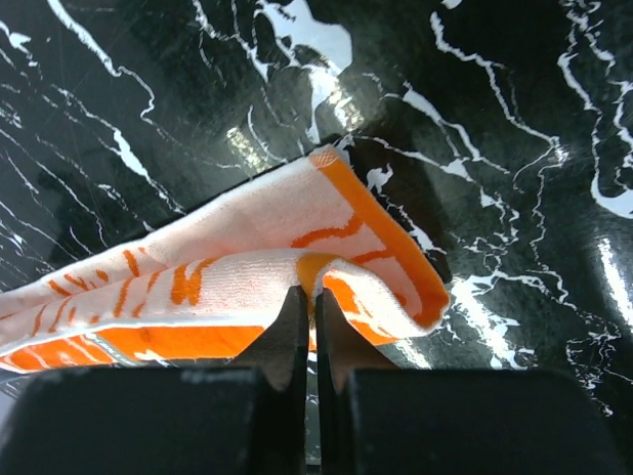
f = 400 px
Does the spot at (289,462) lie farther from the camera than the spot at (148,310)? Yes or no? no
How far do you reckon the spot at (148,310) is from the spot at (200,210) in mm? ~72 mm
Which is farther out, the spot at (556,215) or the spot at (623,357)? the spot at (623,357)
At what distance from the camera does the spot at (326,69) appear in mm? ~156 mm
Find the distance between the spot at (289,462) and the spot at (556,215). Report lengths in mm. ~151 mm
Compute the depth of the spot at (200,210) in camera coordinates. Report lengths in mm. ~227 mm
